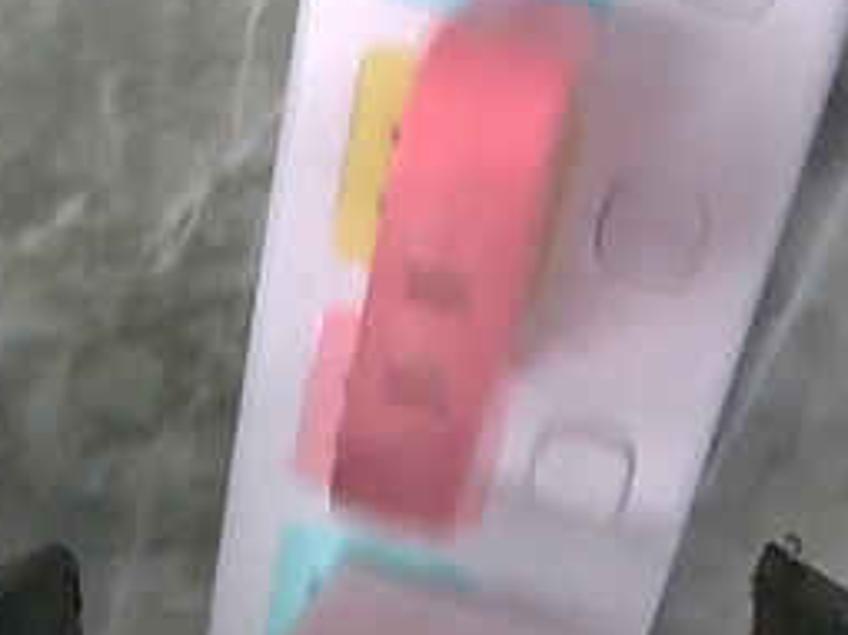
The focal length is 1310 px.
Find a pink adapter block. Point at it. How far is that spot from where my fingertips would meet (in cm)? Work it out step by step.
Where the fingertips would meet: at (407, 588), depth ≈ 14.9 cm
Pink adapter block: at (490, 108), depth ≈ 14.0 cm
Forward = object depth − fingertip depth = 14.0 − 14.9 = -0.9 cm
Right of the fingertips ≈ 0.9 cm
Down from the fingertips ≈ -5.2 cm
Total distance = √(forward² + right² + down²) = √((-0.9)² + 0.9² + (-5.2)²) = 5.4 cm
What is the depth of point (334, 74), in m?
0.20
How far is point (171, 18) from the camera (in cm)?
23.1
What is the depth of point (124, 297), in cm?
25.5
